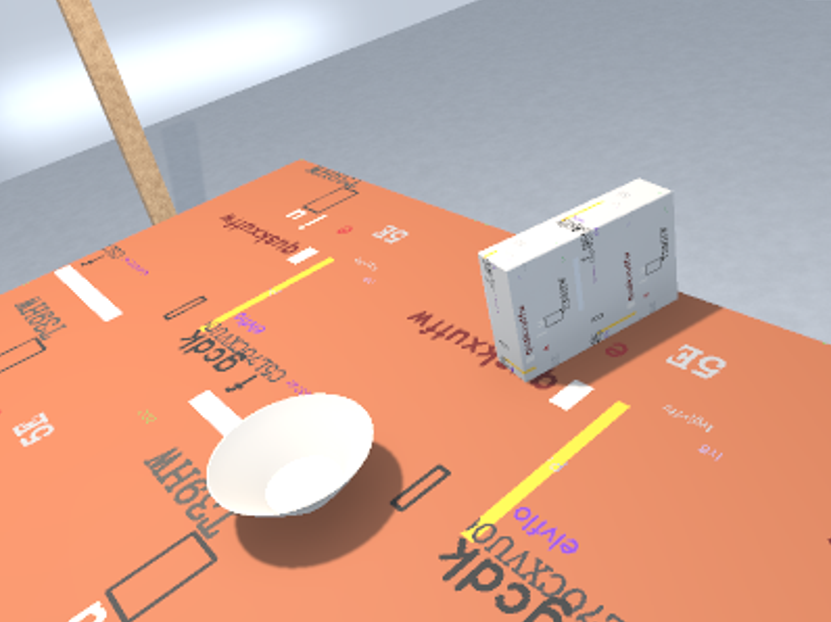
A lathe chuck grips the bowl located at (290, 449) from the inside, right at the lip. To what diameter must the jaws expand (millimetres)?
113

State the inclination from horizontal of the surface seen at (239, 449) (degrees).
49

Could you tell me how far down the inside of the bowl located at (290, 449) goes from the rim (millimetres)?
33

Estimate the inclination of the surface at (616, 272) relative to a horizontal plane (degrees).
90

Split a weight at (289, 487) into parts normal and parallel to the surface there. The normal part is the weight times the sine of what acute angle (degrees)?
90

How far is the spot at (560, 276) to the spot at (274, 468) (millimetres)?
252

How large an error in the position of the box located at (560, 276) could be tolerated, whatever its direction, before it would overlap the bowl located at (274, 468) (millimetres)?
125

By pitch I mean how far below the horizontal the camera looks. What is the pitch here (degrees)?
32

